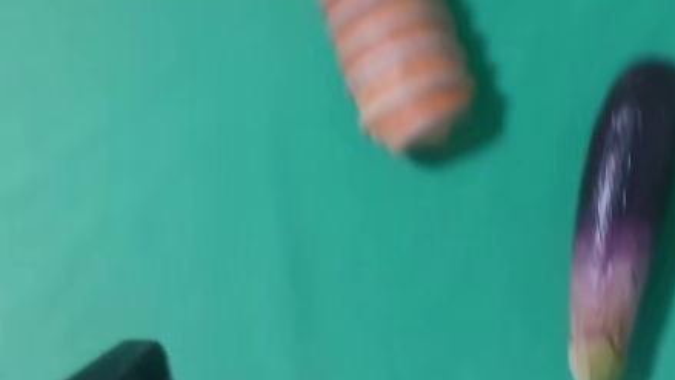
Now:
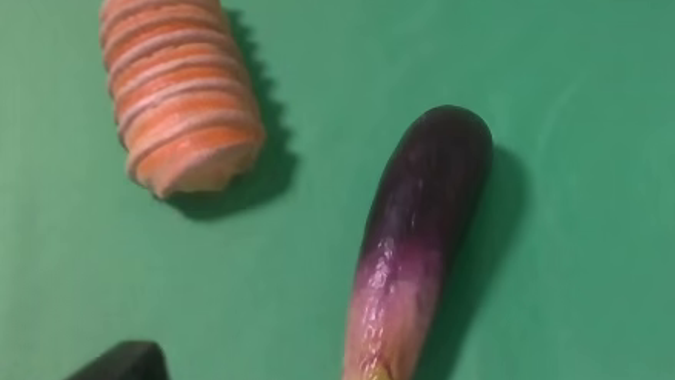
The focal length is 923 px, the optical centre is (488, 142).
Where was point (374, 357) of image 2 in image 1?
[598, 329]
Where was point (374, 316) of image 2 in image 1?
[595, 292]
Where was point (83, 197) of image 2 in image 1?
[322, 145]
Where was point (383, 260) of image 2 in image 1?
[599, 240]
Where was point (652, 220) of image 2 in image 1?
out of view
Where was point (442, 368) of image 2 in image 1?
[655, 321]
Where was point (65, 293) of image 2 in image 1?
[324, 242]
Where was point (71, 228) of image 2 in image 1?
[318, 177]
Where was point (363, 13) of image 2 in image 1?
out of view
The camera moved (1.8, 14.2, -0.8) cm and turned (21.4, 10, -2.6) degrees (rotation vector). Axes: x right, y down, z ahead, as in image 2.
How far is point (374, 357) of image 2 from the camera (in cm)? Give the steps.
Match in image 1: (598, 329)
Lens distortion: small
With the camera's turn undone = (598, 329) rotated by (-21.4, -10, 2.6) degrees = (420, 739)
Shift in y = 739 - 357 = 382 px
Pixels from centre = 739 - 142 = 597 px
Depth = (focal length * move down - pixels from centre * move ahead) / shift = (923 * 14.2 - 597 * (-0.8)) / 382 = (13106.6 - (-477.6)) / 382 = 13584.2 / 382 = 35.6 cm
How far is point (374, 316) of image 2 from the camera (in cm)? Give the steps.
Match in image 1: (595, 292)
Lens distortion: small
With the camera's turn undone = (595, 292) rotated by (-21.4, -10, 2.6) degrees = (419, 689)
Shift in y = 689 - 316 = 373 px
Pixels from centre = 689 - 142 = 547 px
Depth = (focal length * move down - pixels from centre * move ahead) / shift = (923 * 14.2 - 547 * (-0.8)) / 373 = (13106.6 - (-437.6)) / 373 = 13544.2 / 373 = 36.3 cm
